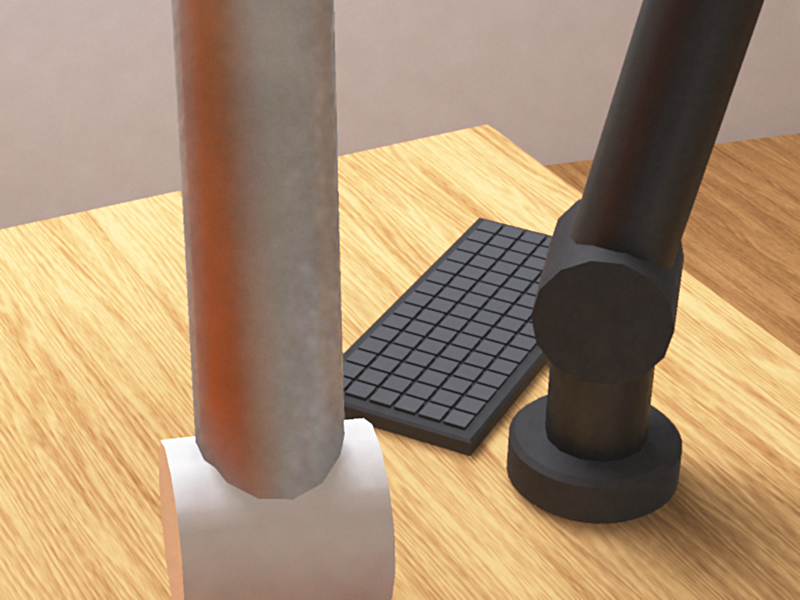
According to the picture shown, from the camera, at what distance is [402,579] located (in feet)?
3.976

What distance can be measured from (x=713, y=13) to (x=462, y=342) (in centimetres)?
39.8

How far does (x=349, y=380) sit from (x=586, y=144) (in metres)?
2.180

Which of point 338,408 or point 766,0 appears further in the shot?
point 766,0

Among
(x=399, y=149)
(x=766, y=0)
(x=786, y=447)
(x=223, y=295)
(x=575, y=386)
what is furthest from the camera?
(x=766, y=0)

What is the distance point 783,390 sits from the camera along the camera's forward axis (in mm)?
1412

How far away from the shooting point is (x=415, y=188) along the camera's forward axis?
167.3cm

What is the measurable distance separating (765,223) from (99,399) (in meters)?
2.127

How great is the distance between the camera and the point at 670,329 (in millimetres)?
1192

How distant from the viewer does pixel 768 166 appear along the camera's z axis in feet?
11.526

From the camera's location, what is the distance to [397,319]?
1.450 m

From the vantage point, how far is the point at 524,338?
1.432 m

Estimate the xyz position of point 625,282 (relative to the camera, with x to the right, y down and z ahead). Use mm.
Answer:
(137, -11, 1182)

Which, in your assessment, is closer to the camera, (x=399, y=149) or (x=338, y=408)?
(x=338, y=408)

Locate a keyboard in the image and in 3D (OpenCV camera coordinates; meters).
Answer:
[453,342], at (0.039, 0.031, 1.424)

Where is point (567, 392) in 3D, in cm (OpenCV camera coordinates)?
(10.8, 5.9, 125.2)

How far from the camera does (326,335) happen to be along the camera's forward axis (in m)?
0.893

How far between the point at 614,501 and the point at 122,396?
363 millimetres
